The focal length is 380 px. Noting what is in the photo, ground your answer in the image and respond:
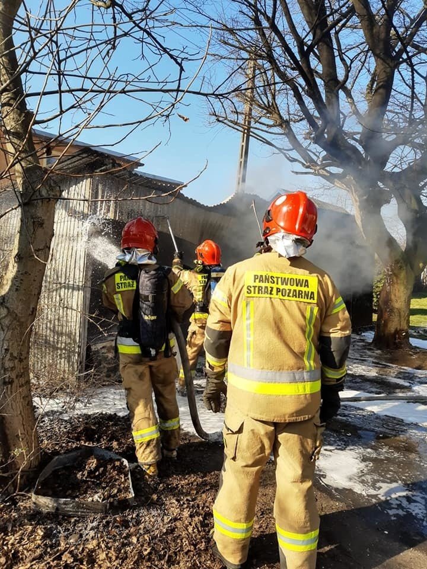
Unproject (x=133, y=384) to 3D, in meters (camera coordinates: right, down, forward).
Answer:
(-0.65, 0.81, 3.11)

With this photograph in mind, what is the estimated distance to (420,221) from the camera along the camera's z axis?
900 centimetres

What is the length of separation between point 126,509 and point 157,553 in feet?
1.34

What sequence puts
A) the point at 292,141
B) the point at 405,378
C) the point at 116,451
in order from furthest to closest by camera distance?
the point at 292,141 > the point at 405,378 > the point at 116,451

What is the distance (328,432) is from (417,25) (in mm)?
7405

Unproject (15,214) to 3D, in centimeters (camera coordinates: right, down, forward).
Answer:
(-306, -108, 591)

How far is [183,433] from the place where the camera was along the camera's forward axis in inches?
154

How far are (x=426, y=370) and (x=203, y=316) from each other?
4.99 metres

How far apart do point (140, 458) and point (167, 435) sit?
1.28 ft

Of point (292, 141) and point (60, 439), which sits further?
point (292, 141)

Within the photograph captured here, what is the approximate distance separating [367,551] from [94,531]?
67.0 inches

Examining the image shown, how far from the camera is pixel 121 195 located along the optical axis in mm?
5785

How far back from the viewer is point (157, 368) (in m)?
3.28

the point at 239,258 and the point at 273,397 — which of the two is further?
the point at 239,258

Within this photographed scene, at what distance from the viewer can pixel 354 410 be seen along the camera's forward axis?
16.4ft

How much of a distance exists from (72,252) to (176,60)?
3447 mm

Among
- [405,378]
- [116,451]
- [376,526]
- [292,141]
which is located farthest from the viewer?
[292,141]

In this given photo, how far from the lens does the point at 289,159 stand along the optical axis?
9.44 meters

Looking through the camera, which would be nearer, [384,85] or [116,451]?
[116,451]

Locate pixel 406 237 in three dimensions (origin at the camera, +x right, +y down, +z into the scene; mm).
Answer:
(4682, -1143, 9289)

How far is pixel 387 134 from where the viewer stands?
26.8 ft

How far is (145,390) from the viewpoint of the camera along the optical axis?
311 cm

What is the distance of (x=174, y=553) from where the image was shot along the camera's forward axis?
2219 millimetres
